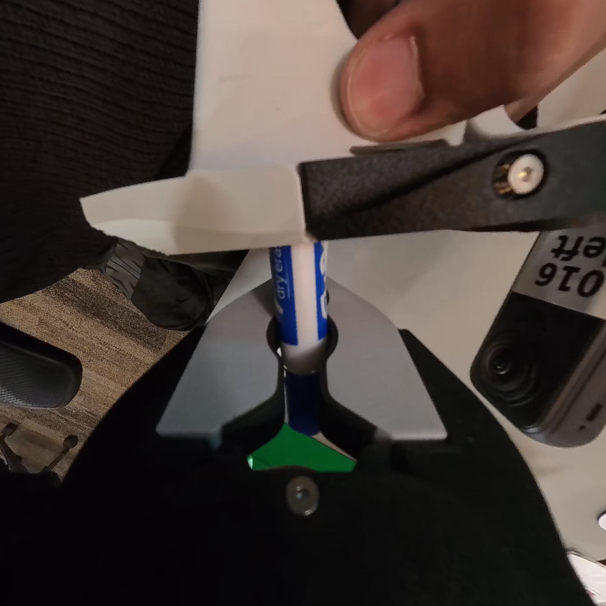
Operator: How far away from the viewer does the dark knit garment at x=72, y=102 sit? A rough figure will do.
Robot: The dark knit garment at x=72, y=102 sits about 137mm away.
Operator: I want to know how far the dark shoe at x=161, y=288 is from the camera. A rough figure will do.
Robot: Looks like 918mm.
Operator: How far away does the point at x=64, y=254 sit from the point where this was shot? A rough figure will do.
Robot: Looks like 206mm.
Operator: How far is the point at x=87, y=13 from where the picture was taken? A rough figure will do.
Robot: I'd say 116mm.
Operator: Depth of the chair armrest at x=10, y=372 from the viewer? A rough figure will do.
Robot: The chair armrest at x=10, y=372 sits about 230mm away.
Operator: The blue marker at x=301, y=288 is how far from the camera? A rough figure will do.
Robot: That's 87mm.
